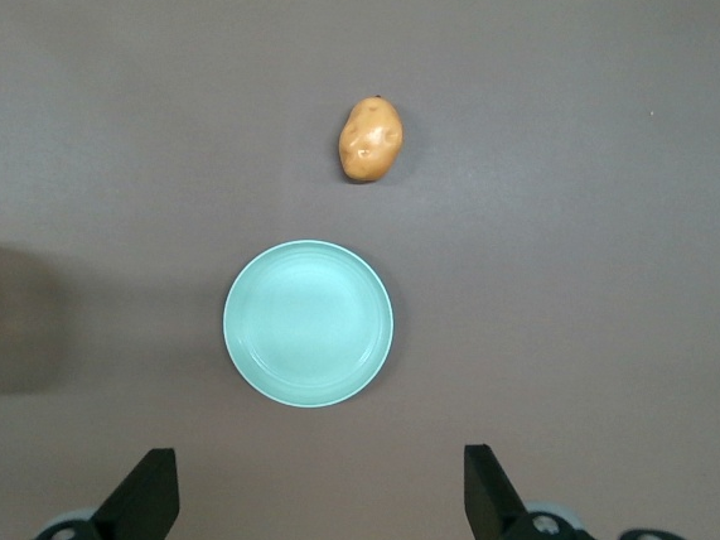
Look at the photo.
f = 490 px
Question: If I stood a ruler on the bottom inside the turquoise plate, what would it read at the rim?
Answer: 14 millimeters

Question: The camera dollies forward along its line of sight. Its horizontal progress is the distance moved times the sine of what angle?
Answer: 5°

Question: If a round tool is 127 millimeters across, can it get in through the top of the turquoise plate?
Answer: yes

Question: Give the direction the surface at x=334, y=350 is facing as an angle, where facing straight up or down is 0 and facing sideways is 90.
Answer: 1°

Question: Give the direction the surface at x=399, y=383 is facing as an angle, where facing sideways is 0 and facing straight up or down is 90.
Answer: 90°

